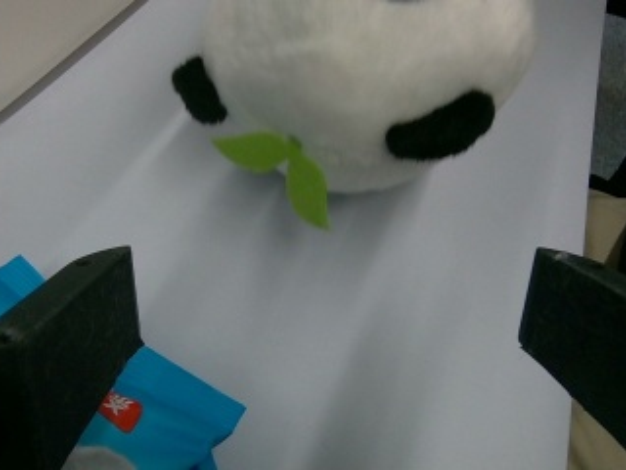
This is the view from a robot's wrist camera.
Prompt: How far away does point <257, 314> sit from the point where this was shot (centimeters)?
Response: The depth is 19.2 cm.

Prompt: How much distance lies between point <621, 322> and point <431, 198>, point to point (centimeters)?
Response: Around 16.3 cm.

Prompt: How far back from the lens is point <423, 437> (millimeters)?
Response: Around 171 mm.

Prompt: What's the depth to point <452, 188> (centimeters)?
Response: Its depth is about 23.7 cm.

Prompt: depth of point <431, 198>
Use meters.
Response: 0.233 m or so.

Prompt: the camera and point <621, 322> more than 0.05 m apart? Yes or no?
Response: yes

